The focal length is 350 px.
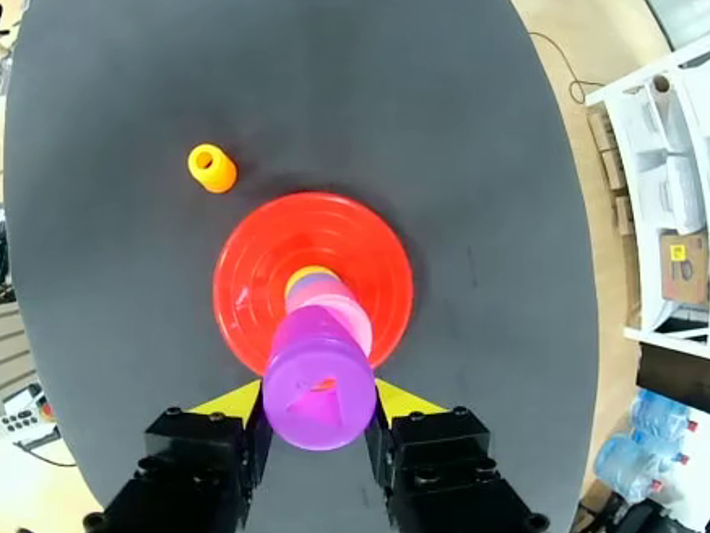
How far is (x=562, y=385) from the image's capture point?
14.05 inches

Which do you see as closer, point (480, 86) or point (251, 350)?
point (251, 350)

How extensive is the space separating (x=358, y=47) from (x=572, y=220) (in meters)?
0.307

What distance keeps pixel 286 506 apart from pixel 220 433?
0.324 meters

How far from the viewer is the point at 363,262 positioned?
286mm

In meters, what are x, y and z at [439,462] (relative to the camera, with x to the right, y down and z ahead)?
(0.022, 0.049, 0.074)

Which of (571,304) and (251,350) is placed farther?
(571,304)

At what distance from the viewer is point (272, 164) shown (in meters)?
0.290

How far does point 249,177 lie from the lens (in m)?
0.288

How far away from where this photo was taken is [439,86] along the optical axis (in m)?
0.313

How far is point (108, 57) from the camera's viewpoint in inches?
9.86

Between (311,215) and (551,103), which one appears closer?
(311,215)

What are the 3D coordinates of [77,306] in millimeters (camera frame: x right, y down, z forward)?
(-279, 42, 262)

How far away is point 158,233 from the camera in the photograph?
0.904 ft

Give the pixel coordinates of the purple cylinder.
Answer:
(317, 385)

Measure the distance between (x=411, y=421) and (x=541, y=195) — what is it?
0.338 metres

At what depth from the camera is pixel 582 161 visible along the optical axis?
3.877 feet

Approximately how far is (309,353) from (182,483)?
46mm
